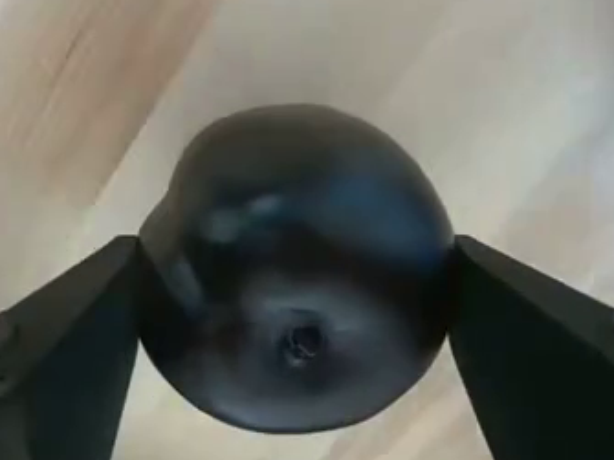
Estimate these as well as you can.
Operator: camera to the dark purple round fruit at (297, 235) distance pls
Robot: About 87mm.
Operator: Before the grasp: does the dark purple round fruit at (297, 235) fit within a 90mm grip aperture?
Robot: Yep.
